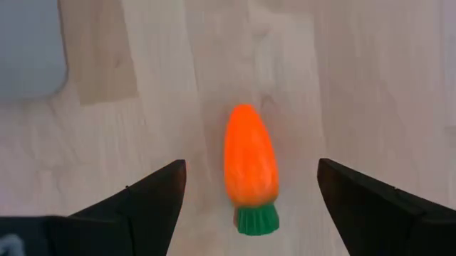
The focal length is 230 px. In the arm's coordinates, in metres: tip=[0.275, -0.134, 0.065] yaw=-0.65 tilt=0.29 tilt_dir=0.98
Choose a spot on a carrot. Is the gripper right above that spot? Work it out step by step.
Carrot: at (251, 166)
Going straight down, the gripper lands at: (245, 150)
Gap right in the image ≈ 0.004 m
Gap up in the image ≈ -0.011 m
Image right, in the arm's axes = (cos(yaw), sin(yaw)) = (cos(-0.65), sin(-0.65)) = (0.796, -0.605)
Image up, in the arm's axes = (-sin(yaw), cos(yaw)) = (0.605, 0.796)
Move = gap right × image right + gap up × image up = 0.004 × (0.796, -0.605) + (-0.011) × (0.605, 0.796) = (-0.003, -0.011) m
New position = tip + move = (0.275, -0.134) + (-0.003, -0.011) = (0.272, -0.145) m
Distance to move = √((-0.003)² + (-0.011)²) = 0.011 m
Lined up (within 0.02 m)? 0.011 < 0.02, so yes
